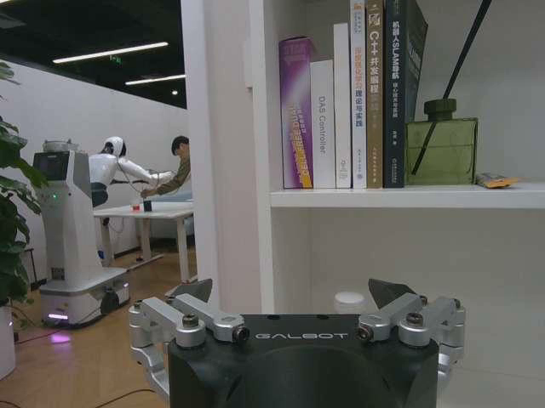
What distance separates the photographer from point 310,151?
0.46 m

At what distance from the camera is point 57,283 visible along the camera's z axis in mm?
2411

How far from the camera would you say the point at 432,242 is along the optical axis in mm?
597

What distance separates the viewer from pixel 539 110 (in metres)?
0.52

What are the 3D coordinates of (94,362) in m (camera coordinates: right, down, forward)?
(-1.076, 0.937, 1.996)

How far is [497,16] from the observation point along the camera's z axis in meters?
0.52

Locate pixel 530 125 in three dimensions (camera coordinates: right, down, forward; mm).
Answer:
(412, -131, 527)

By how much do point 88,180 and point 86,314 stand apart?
98.9cm

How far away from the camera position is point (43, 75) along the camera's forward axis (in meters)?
3.54

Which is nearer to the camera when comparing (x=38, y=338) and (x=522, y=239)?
(x=522, y=239)

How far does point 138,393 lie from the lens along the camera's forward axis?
5.591 ft

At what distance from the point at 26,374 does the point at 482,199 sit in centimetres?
246.1

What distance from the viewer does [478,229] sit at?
571mm

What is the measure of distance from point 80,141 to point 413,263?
423.4 cm

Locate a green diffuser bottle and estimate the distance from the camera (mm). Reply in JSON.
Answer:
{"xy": [438, 149], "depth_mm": 458}

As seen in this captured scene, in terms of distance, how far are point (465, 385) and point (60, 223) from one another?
2553 mm

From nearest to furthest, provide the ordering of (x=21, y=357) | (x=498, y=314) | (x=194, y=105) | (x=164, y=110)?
(x=498, y=314)
(x=194, y=105)
(x=21, y=357)
(x=164, y=110)

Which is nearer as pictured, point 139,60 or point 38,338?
point 38,338
